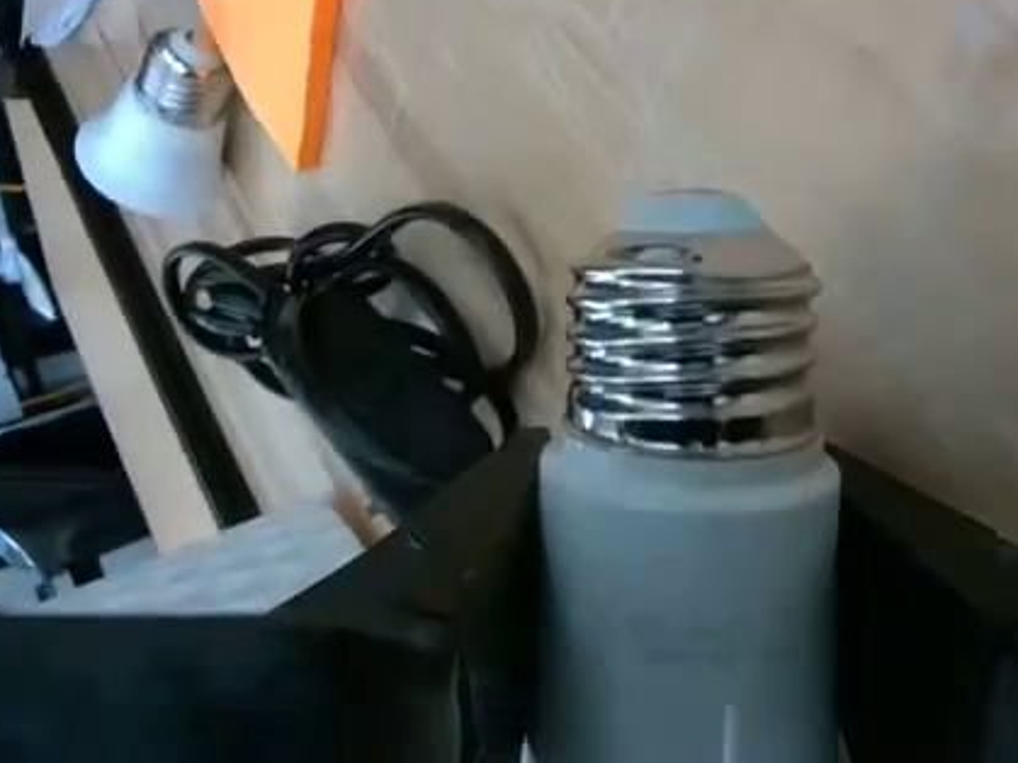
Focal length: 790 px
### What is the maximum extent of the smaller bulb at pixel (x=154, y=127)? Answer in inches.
It's 2.5 in long.

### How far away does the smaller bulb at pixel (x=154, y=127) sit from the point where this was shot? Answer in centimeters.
About 25.4 cm.

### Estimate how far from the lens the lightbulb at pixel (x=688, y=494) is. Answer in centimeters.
The depth is 7.4 cm.

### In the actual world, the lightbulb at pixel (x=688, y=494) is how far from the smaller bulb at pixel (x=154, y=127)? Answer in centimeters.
I'd say 24.6 cm.

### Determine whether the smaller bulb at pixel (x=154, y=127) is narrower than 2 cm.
no

